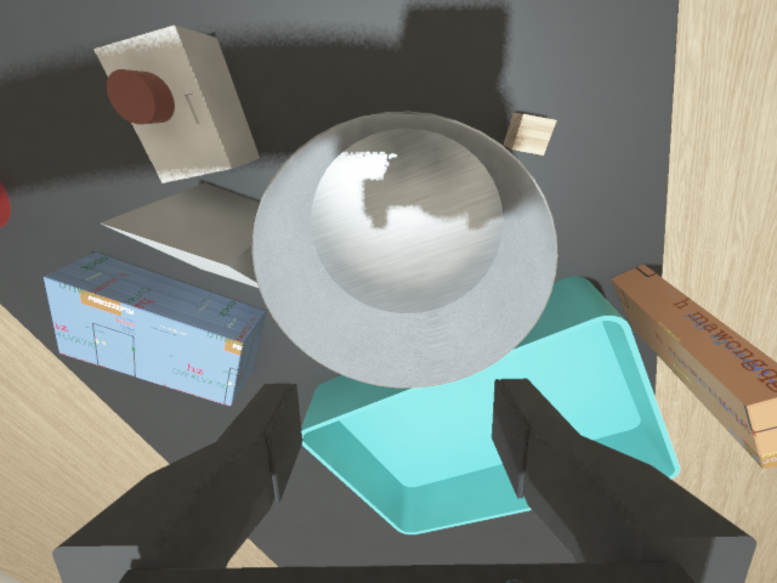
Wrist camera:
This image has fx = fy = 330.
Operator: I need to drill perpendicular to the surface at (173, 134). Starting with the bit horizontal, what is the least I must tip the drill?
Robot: 90°.
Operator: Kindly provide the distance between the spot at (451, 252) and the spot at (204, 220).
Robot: 0.200 meters.
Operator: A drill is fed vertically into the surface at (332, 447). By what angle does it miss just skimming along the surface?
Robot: 0°.
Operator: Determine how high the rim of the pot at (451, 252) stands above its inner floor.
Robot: 0.088 meters.
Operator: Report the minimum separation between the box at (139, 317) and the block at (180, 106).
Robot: 0.122 meters.
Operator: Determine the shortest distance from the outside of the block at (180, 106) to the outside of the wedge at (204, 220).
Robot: 0.010 meters.
